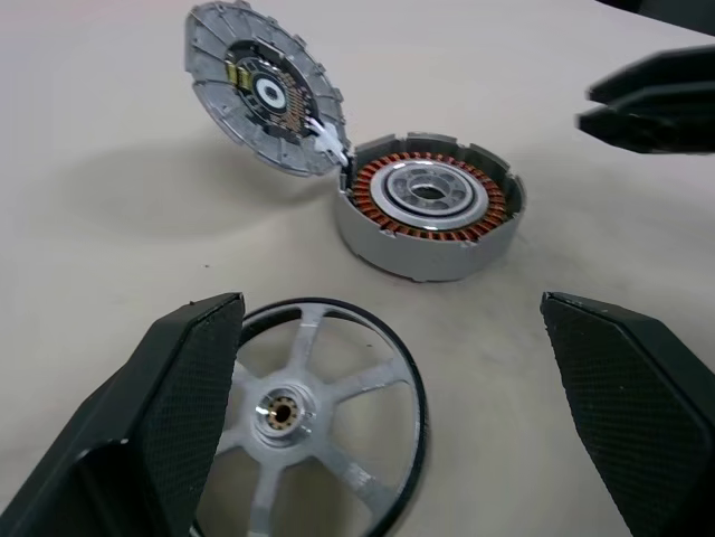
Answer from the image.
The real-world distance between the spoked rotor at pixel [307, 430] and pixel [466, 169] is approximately 16.4 cm.
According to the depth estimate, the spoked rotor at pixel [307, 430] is 12.2 cm from the camera.
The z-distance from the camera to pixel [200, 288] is 19.3 cm.
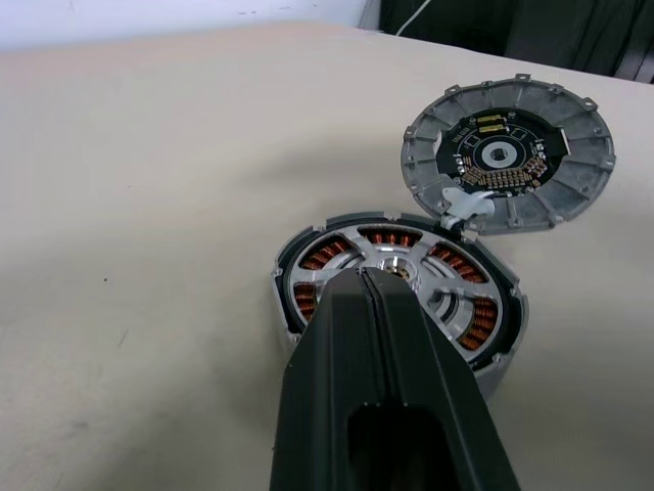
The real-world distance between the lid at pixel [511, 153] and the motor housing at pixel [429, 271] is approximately 6.5 cm.
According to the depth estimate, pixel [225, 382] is 13.7 cm from the camera.
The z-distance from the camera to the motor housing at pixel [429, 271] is 14.1 cm.
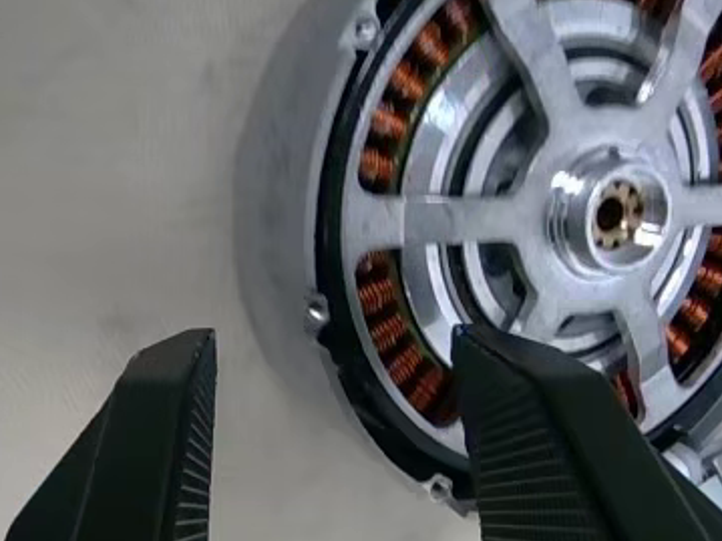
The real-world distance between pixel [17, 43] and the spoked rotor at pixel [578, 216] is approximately 8.4 cm.
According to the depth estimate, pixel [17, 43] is 9.8 cm from the camera.
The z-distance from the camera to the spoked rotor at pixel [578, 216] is 12.5 cm.
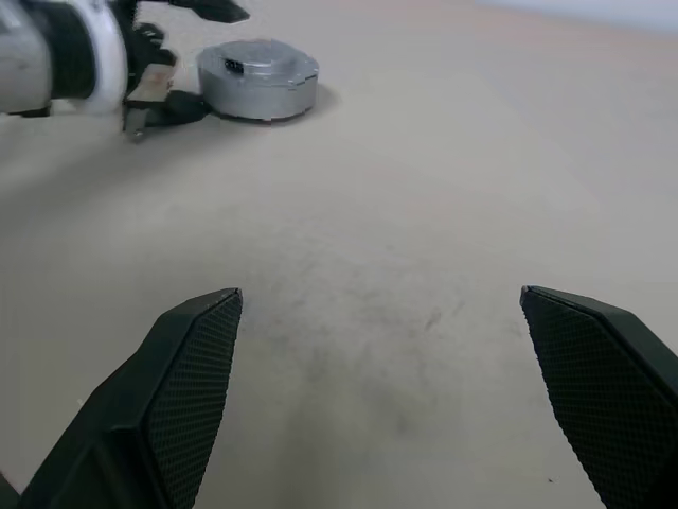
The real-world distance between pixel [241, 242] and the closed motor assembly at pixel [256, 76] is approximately 13.7 cm.
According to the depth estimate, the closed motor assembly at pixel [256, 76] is 28.9 cm from the camera.
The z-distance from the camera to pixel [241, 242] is 21.8 cm.
